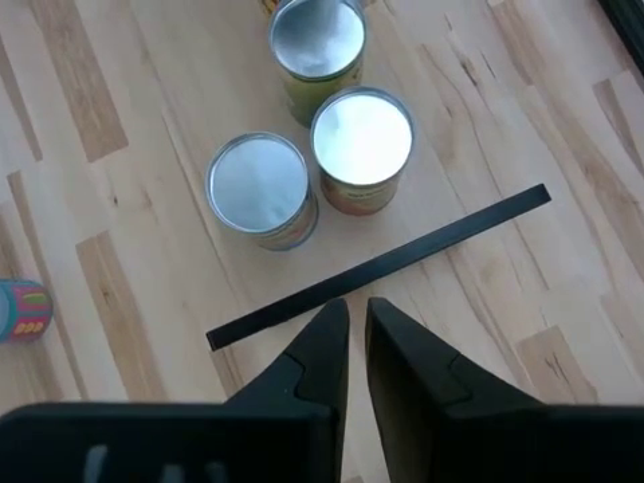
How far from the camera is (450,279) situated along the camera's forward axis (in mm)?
407

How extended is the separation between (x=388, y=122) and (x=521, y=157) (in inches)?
7.68

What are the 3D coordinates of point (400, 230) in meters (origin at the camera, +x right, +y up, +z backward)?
(0.067, 0.010, -0.375)

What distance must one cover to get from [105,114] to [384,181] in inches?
12.95

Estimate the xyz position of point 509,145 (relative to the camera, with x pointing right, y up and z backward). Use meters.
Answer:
(0.180, 0.092, -0.420)

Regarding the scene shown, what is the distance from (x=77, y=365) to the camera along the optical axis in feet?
1.38

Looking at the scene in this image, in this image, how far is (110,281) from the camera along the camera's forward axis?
16.88 inches

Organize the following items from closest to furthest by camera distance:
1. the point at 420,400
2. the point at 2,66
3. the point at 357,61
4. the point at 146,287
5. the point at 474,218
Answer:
the point at 420,400 < the point at 474,218 < the point at 357,61 < the point at 146,287 < the point at 2,66

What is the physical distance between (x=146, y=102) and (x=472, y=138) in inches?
13.10

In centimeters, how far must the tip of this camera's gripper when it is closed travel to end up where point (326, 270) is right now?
28.2

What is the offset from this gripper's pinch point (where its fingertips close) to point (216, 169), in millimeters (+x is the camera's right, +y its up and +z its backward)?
(-80, 67, -182)

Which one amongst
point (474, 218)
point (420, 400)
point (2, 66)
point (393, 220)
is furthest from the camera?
point (2, 66)

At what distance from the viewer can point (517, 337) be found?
1.300ft

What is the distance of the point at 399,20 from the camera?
44.4cm

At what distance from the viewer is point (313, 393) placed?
0.202ft

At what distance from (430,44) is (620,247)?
0.870 feet

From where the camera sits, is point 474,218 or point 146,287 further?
point 146,287

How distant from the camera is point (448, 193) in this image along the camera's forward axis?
0.37 m

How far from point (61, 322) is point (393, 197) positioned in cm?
34.6

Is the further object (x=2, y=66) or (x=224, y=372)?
(x=2, y=66)

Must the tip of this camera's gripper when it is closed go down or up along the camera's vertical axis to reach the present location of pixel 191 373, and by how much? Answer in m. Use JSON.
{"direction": "down", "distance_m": 0.107}

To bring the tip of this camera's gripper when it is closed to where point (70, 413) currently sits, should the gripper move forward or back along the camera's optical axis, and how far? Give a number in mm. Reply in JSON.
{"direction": "back", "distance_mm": 75}

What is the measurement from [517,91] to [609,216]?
0.15 m

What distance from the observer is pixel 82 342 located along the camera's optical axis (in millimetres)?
423

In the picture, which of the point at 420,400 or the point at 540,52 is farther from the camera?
the point at 540,52

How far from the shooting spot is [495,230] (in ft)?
1.34

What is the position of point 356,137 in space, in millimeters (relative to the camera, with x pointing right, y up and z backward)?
(23, 68, -288)
